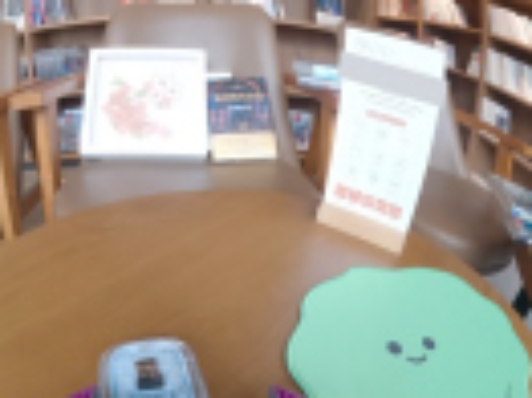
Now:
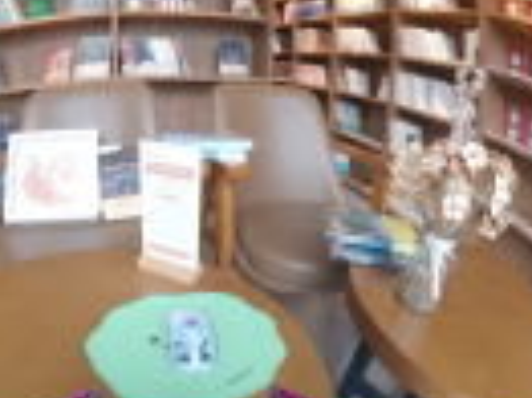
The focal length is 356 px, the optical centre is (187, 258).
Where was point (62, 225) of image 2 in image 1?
[158, 162]
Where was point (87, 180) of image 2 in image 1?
[191, 110]
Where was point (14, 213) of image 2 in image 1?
[93, 144]
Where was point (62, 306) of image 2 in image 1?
[217, 277]
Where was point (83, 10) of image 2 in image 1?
out of view
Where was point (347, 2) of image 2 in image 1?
out of view
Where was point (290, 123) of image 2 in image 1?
hidden
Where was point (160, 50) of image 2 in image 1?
out of view
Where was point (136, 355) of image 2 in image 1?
[376, 377]
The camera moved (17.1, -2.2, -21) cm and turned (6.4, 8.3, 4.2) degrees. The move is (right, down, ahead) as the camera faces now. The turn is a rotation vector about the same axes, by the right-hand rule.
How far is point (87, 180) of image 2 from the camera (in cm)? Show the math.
In image 1: (191, 110)
Lens distortion: too large to triangulate
Depth by eye ≈ 103.3 cm
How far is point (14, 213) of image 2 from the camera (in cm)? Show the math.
In image 1: (93, 144)
Lens distortion: too large to triangulate
Depth by eye ≈ 97.2 cm
